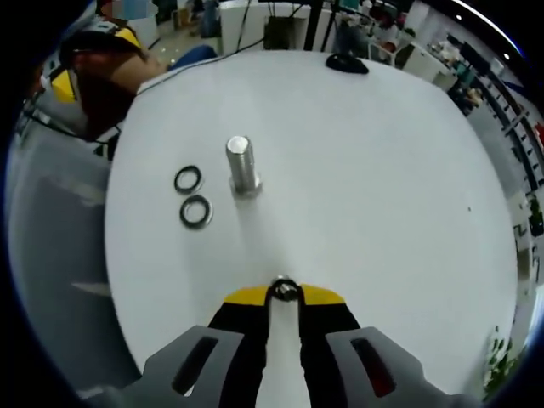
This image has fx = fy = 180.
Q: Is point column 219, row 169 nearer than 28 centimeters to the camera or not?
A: Yes
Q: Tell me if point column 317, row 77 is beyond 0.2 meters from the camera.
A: Yes
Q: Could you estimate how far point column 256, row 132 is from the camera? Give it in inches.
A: Approx. 8.1 inches
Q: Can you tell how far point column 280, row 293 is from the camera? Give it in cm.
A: Approx. 13.3 centimeters
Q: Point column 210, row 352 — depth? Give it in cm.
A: Approx. 4.4 centimeters
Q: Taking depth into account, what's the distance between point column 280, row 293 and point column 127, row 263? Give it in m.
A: Approx. 0.171 meters
